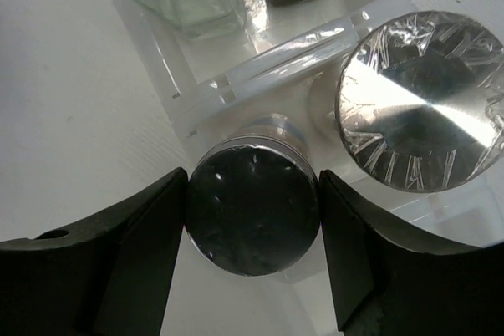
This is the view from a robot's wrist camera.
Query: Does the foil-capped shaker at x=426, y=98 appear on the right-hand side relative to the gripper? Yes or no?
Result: Yes.
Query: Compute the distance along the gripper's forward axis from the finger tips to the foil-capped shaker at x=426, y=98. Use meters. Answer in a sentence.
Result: Ignoring sideways offset, the foil-capped shaker at x=426, y=98 is ahead of the fingertips along the gripper's axis by 0.007 m.
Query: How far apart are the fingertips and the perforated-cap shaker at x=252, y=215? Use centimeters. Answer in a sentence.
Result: The distance from the fingertips to the perforated-cap shaker at x=252, y=215 is 2.5 cm.
